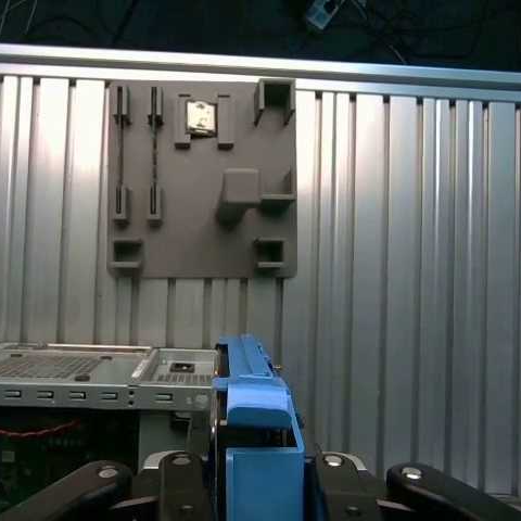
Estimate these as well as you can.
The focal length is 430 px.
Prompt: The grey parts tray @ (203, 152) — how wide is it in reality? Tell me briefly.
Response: 19.8 cm, roughly.

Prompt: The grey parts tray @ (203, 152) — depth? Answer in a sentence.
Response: It's 47.0 cm away.

